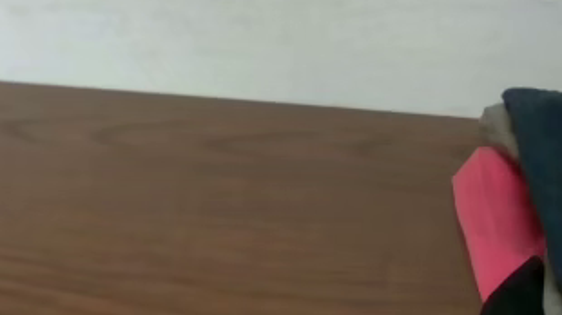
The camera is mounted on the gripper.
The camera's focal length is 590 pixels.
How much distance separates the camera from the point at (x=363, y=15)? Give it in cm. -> Depth: 55.6 centimeters.
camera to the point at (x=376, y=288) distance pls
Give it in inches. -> Estimated at 14.4 inches.
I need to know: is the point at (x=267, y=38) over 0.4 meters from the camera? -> Yes.
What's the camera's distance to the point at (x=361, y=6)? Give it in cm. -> I'd say 55.2 centimeters.
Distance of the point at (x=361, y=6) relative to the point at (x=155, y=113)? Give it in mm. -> roughly 224 millimeters
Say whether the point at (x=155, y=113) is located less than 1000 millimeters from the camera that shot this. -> Yes.
